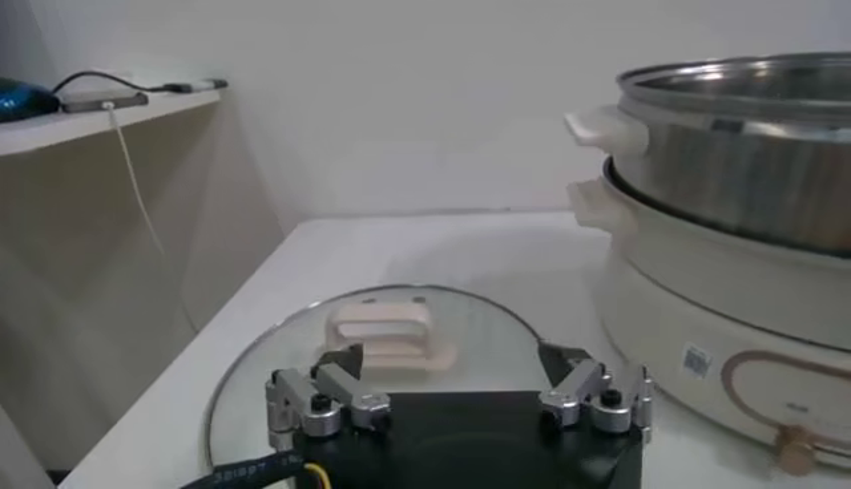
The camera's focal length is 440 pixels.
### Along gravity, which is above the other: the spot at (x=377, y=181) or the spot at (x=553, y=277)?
the spot at (x=377, y=181)

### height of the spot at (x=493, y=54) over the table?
approximately 22.5 centimetres

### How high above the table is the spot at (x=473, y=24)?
approximately 26.3 centimetres

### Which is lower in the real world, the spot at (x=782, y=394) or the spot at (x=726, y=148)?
the spot at (x=782, y=394)

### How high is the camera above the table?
approximately 26.0 centimetres

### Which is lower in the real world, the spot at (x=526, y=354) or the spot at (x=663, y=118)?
the spot at (x=526, y=354)

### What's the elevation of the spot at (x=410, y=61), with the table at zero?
approximately 22.4 centimetres

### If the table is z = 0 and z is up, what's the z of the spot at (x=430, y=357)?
approximately 3.1 centimetres

